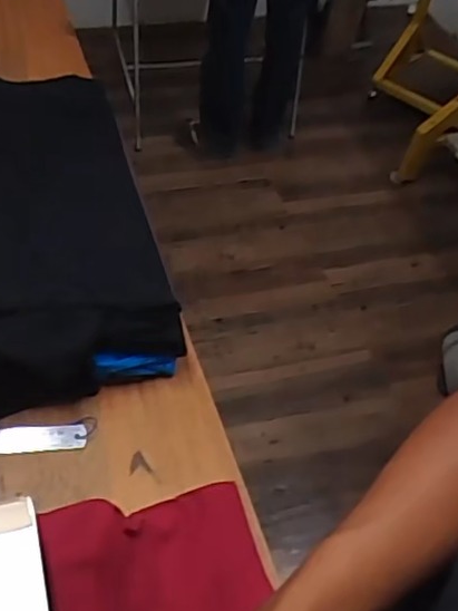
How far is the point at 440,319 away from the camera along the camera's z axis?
6.731 ft

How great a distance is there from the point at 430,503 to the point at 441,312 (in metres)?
1.704

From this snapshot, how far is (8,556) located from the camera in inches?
20.57

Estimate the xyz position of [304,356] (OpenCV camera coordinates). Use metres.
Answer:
(0.205, 0.137, 1.883)

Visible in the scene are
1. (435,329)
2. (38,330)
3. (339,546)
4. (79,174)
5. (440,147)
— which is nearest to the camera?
(339,546)

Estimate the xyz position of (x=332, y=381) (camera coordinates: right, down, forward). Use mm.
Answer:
(274, 202, 1849)

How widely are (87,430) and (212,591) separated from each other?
21.8 cm

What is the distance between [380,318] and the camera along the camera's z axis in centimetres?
202.6

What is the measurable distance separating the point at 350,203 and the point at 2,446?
1.804 metres

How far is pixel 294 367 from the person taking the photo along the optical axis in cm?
184.9

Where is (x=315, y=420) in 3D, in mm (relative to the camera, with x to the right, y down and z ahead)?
(218, 293, 1766)

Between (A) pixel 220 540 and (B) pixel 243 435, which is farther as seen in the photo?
(B) pixel 243 435

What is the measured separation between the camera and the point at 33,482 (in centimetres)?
74.0

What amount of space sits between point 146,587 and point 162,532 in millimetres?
56

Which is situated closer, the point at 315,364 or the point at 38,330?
the point at 38,330

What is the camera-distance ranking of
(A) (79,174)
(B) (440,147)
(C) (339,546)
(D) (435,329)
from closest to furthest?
(C) (339,546)
(A) (79,174)
(D) (435,329)
(B) (440,147)

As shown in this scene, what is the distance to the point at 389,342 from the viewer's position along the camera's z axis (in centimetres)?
197.2

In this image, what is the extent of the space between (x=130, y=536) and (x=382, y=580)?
33.1 cm

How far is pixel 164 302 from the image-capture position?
2.572 ft

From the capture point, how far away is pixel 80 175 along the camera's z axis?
0.978 meters

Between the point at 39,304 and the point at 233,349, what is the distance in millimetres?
1126

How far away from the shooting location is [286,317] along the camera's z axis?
77.29 inches

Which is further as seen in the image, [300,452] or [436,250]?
[436,250]
